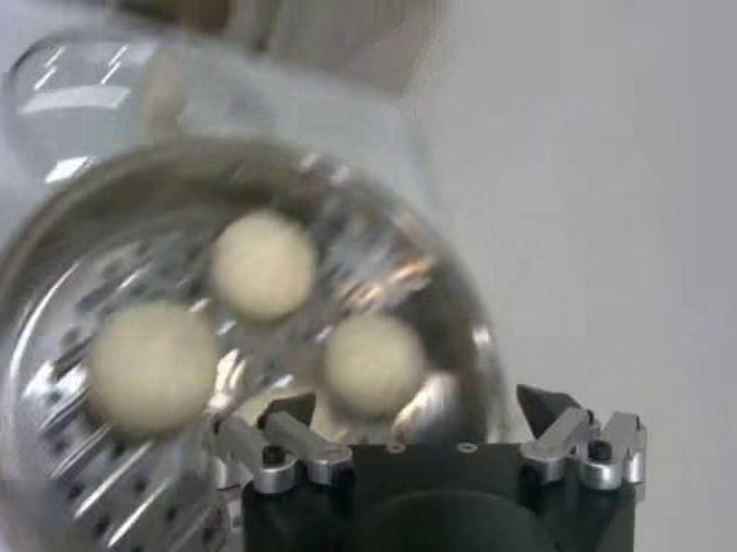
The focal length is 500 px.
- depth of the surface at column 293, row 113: 712 millimetres
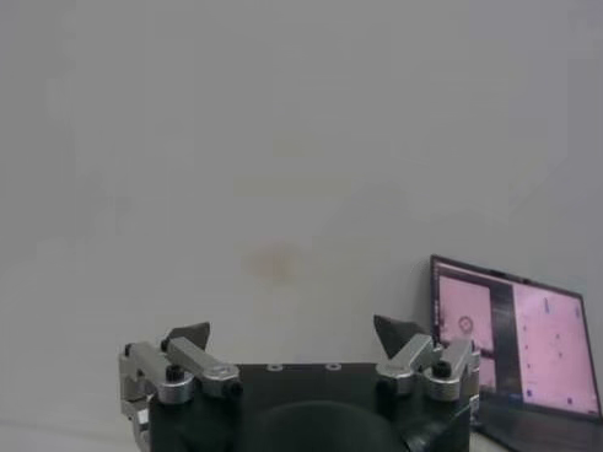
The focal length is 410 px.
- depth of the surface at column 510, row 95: 882 millimetres
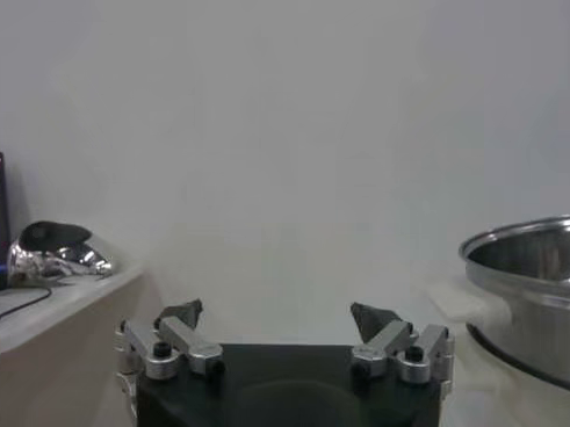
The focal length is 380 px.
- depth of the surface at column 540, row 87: 622 millimetres
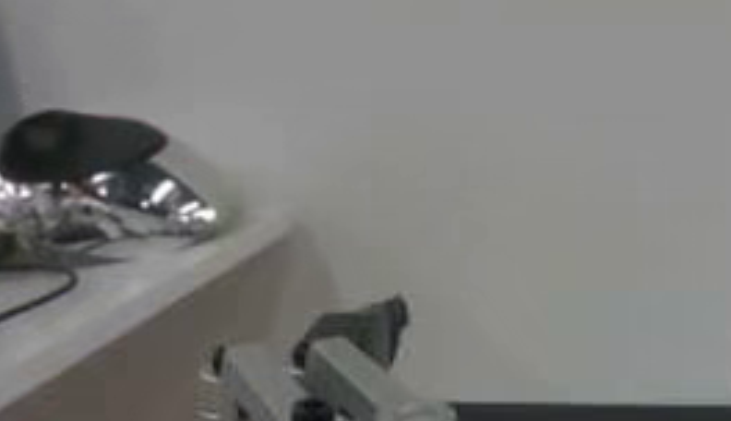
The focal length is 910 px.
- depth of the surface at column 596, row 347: 696 millimetres
